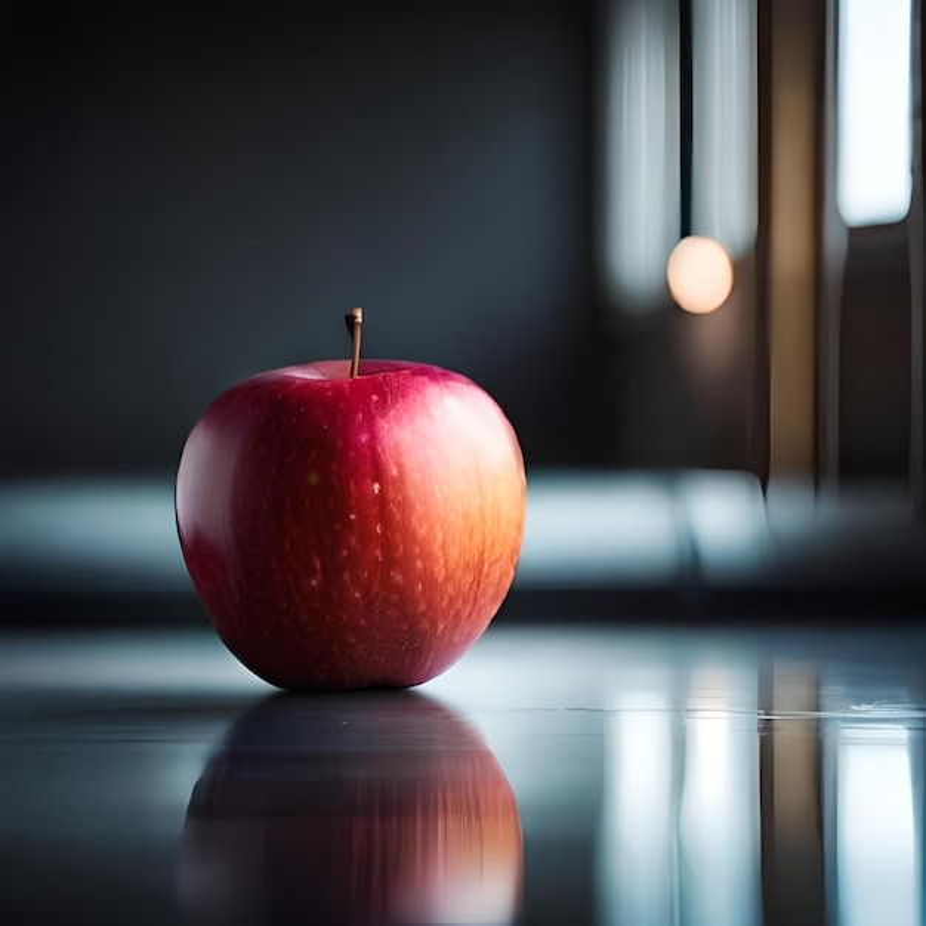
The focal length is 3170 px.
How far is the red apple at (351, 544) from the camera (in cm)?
64.9
